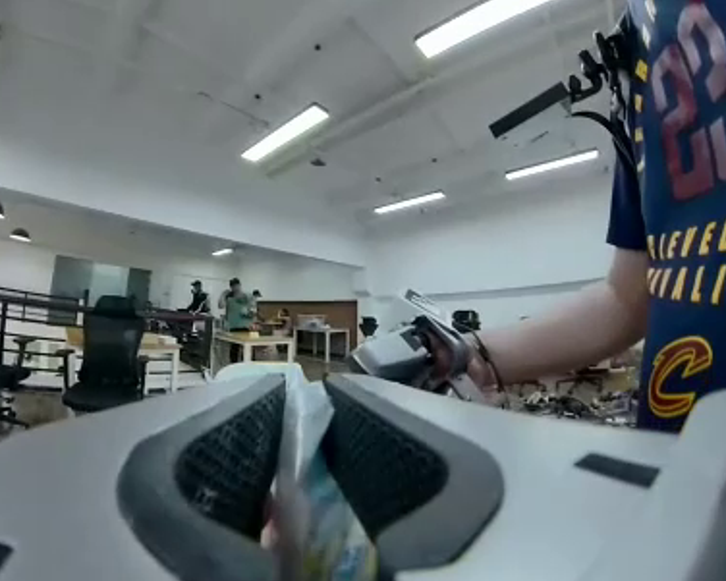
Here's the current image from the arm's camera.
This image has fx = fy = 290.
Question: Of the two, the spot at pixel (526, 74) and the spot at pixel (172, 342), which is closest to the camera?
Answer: spot at pixel (172, 342)

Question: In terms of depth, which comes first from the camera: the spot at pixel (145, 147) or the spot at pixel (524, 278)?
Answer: spot at pixel (145, 147)

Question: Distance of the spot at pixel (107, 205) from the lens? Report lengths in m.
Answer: 2.56

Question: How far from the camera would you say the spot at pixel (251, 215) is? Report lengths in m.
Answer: 4.37

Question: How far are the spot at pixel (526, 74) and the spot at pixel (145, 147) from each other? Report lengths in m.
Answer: 4.98

